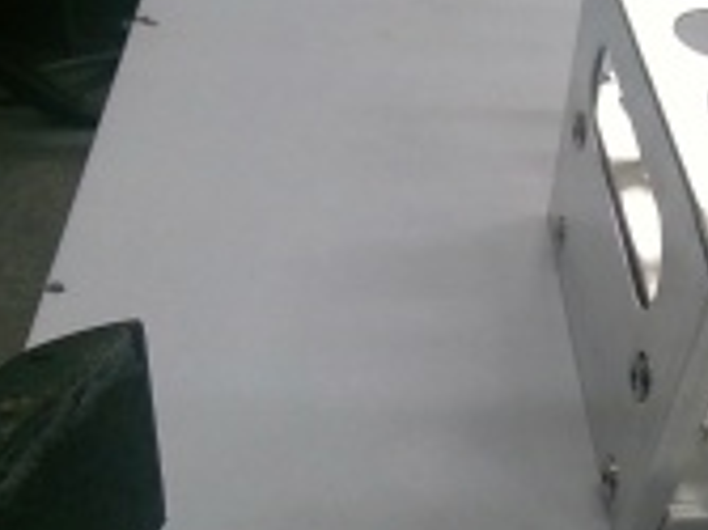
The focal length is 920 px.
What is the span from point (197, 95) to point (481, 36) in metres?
0.094

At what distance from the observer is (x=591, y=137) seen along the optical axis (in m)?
0.189

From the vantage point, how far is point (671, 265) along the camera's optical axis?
0.134 m

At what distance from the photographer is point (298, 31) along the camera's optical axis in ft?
1.026

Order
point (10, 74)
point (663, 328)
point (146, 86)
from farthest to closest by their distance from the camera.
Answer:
point (10, 74) > point (146, 86) > point (663, 328)

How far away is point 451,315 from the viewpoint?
215 millimetres

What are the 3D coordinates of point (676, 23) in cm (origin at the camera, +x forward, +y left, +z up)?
(16.5, -5.9, 4.4)

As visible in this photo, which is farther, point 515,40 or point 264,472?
point 515,40

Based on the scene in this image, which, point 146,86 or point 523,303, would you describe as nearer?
point 523,303

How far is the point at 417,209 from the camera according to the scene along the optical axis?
24.3 cm

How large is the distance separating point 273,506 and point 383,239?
3.23 inches

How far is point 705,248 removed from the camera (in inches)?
4.80

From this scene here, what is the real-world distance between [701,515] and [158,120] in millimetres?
188

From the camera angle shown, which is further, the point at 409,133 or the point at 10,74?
the point at 10,74

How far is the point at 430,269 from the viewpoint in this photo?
22.7 cm

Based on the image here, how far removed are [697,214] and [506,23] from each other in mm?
202

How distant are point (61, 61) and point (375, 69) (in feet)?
4.164

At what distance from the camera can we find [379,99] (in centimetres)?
28.3

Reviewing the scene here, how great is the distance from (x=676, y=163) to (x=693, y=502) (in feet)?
0.200

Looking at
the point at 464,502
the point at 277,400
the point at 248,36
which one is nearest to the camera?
the point at 464,502

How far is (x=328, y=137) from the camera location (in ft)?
0.882

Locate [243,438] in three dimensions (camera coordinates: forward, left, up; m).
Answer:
(0.190, 0.022, -0.036)

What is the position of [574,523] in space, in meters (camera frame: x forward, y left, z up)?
(0.171, -0.043, -0.050)
